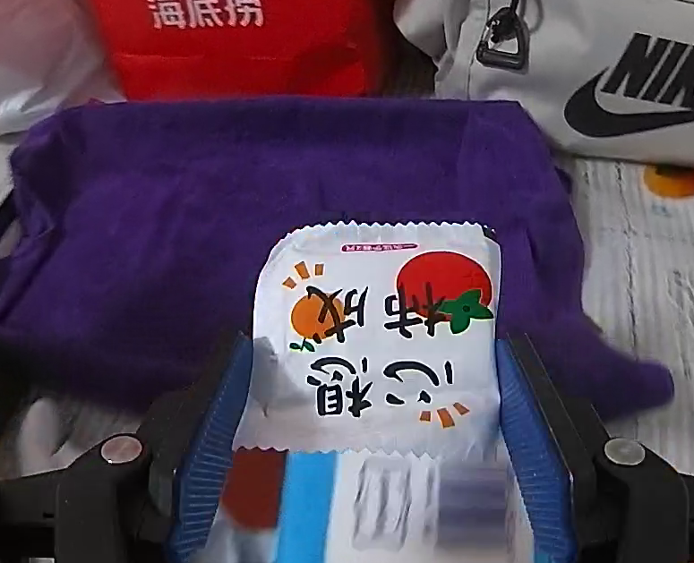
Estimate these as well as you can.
- Is it more than 40 cm from the camera to the spot at pixel (127, 407)? Reply YES or NO.
- NO
- If I'm looking through this camera, how far away is the spot at pixel (480, 54)? Tell me briefly.
- 31.3 cm from the camera.
- Which is farther away in this picture, the spot at pixel (291, 304) or the folded purple towel @ (271, 204)? Tell me briefly.
- Looks like the folded purple towel @ (271, 204).
